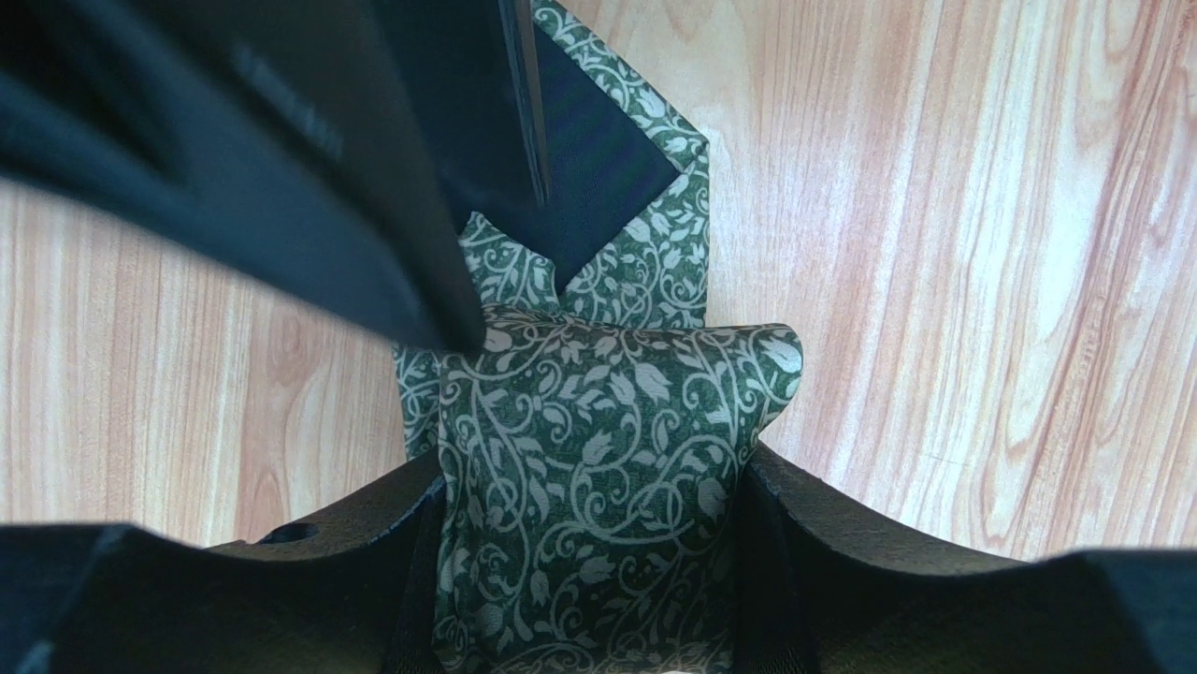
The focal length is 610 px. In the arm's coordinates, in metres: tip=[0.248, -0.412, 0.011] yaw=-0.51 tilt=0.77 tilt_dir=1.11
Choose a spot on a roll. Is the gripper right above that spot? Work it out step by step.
Roll: pixel (605, 450)
Spot straight below the gripper: (603, 420)
Offset right in the image ≈ 0.003 m
Offset up in the image ≈ 0.007 m, ignoring height (the point only appears below the landing spot because of the viewpoint)
Image right, in the arm's axes = (cos(yaw), sin(yaw)) = (cos(-0.51), sin(-0.51)) = (0.873, -0.488)
Image up, in the arm's axes = (-sin(yaw), cos(yaw)) = (0.488, 0.873)
Move = offset right × image right + offset up × image up = 0.003 × (0.873, -0.488) + 0.007 × (0.488, 0.873) = (0.006, 0.005) m
New position = tip + move = (0.248, -0.412) + (0.006, 0.005) = (0.254, -0.407) m
Length of the move = √(0.006² + 0.005²) = 0.008 m
Lined up (within 0.02 m)? 0.008 < 0.02, so yes
